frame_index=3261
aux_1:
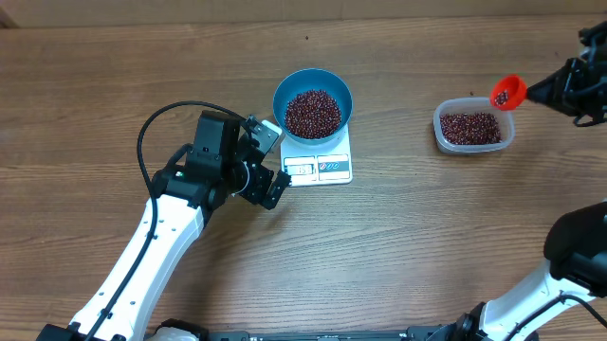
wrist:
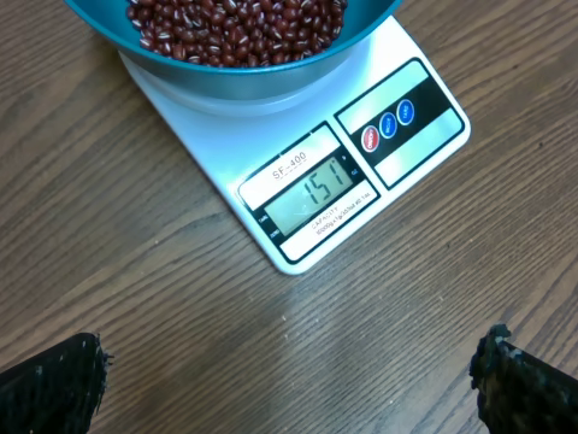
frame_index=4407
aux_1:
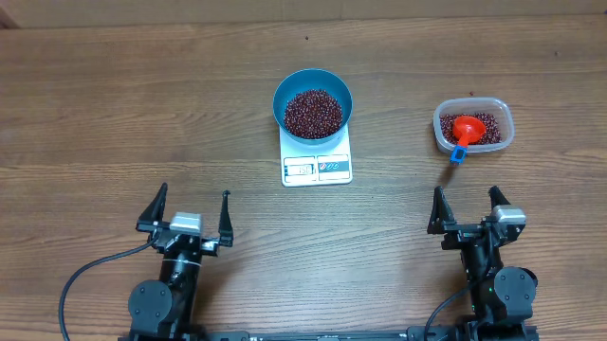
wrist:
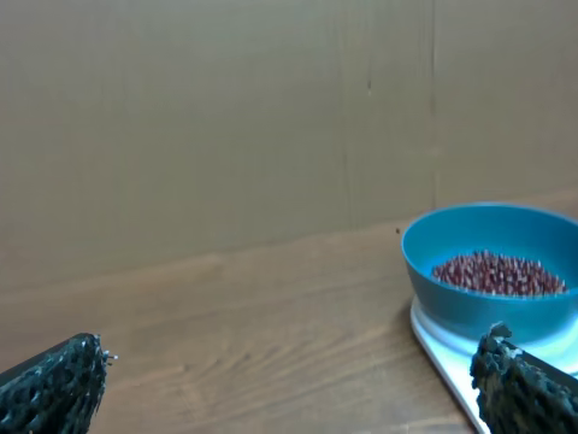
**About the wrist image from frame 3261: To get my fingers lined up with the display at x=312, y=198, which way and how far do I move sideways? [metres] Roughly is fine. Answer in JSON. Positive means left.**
{"left_m": -0.01}

